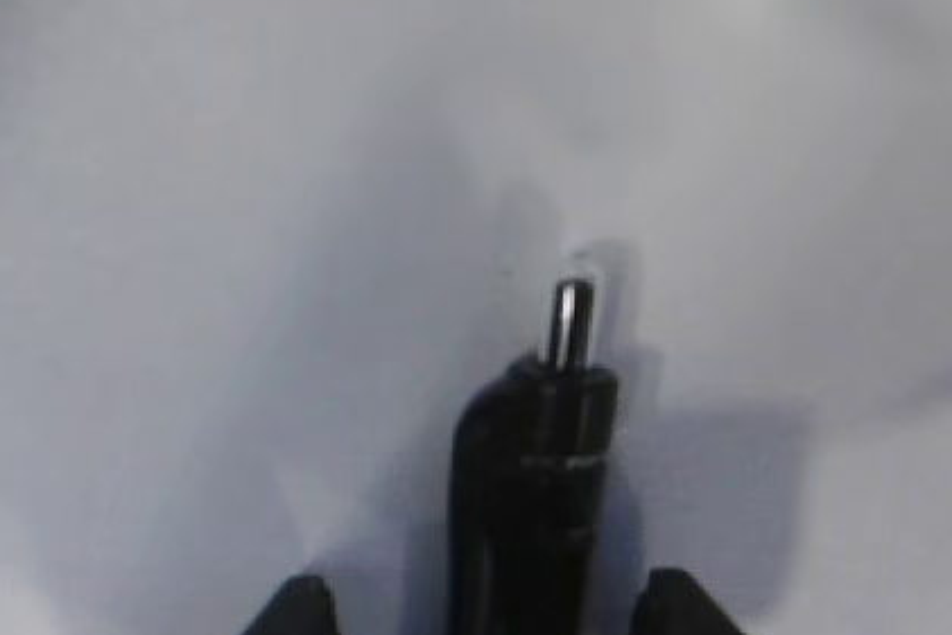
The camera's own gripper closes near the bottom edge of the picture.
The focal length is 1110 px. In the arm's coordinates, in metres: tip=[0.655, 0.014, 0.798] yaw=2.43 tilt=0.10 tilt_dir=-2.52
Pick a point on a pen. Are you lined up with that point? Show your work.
Pen: pixel (525, 529)
Going straight down, the gripper lands at: (477, 605)
Error right in the image ≈ 0.005 m
Error up in the image ≈ 0.013 m
Image right, in the arm's axes = (cos(yaw), sin(yaw)) = (cos(2.43), sin(2.43)) = (-0.757, 0.653)
Image up, in the arm's axes = (-sin(yaw), cos(yaw)) = (-0.653, -0.757)
Move = error right × image right + error up × image up = 0.005 × (-0.757, 0.653) + 0.013 × (-0.653, -0.757) = (-0.012, -0.007) m
Goal = tip + move = (0.655, 0.014) + (-0.012, -0.007) = (0.643, 0.007) m
Length of the move = √((-0.012)² + (-0.007)²) = 0.014 m
Lined up (within 0.02 m)? 0.014 < 0.02, so yes
